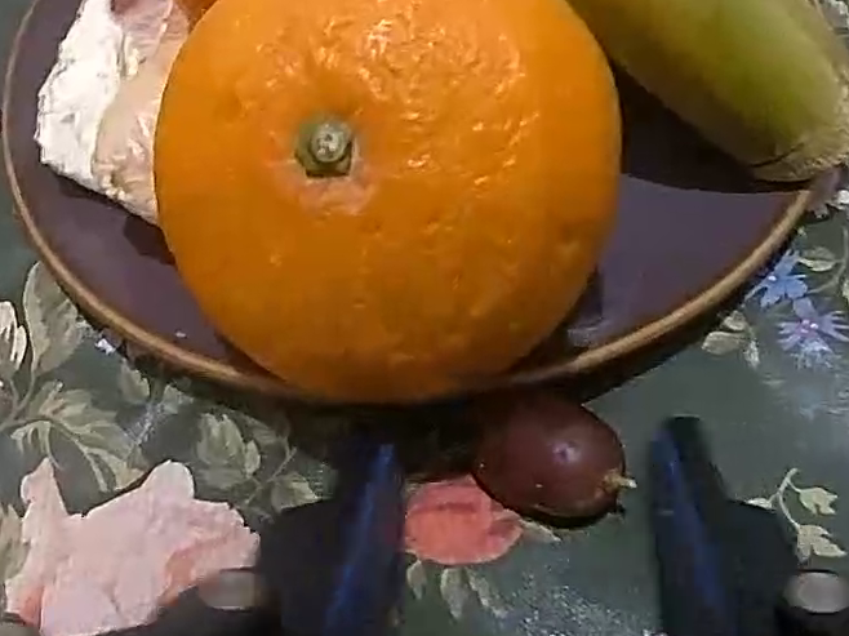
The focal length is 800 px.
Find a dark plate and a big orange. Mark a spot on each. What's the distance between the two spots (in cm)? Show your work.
Dark plate: pixel (697, 227), depth ~ 14.6 cm
Big orange: pixel (389, 133), depth ~ 8.7 cm
Gap across the image ~ 4.8 cm
Depth gap = 14.6 - 8.7 = 5.9 cm
Total distance = sqrt(gap across the image**2 + depth gap**2) = sqrt(4.8**2 + 5.9**2) = 7.6 cm
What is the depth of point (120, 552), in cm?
11.0
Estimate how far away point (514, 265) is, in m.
0.09
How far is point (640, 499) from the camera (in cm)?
12.2
